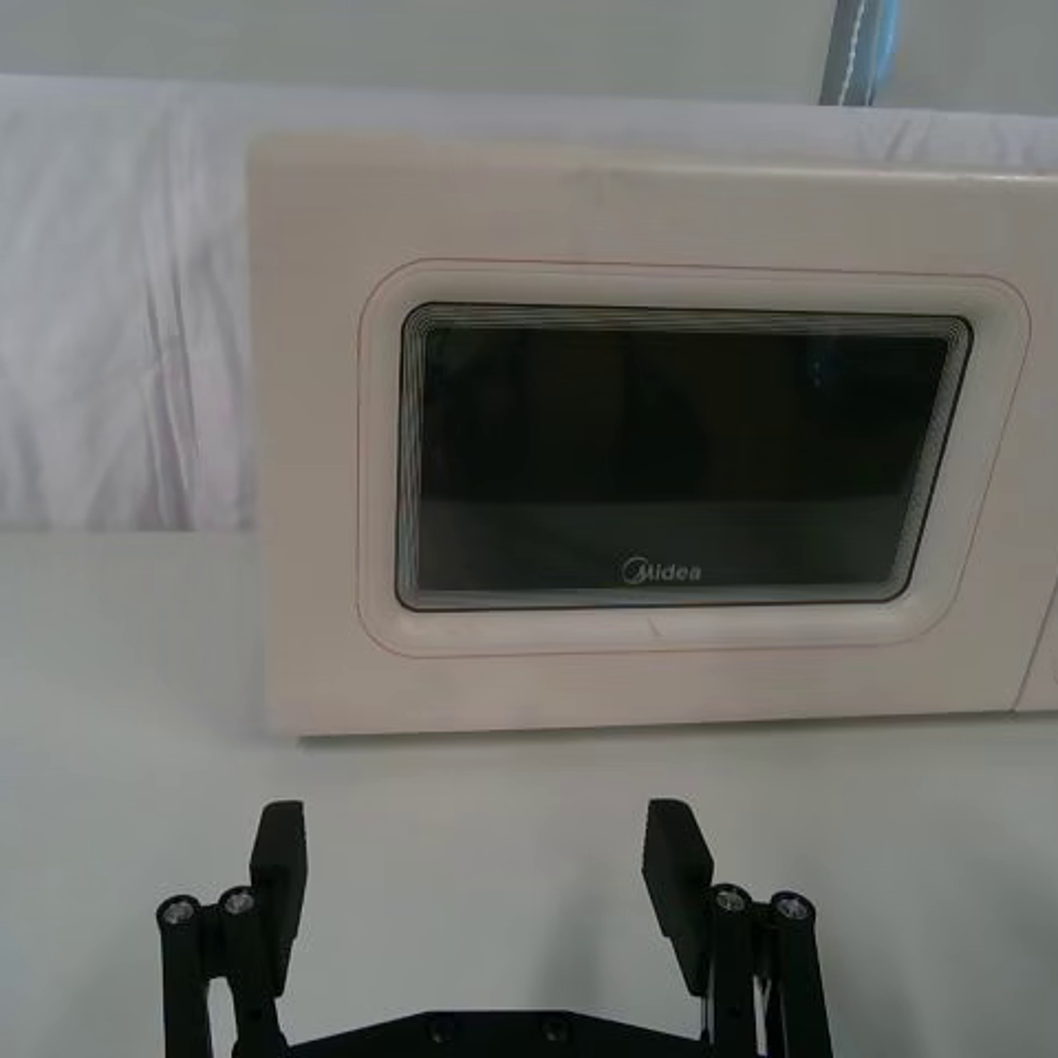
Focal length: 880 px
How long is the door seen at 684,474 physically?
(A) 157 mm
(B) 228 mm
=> (B)
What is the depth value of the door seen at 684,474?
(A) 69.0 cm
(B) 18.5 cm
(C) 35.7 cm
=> (C)
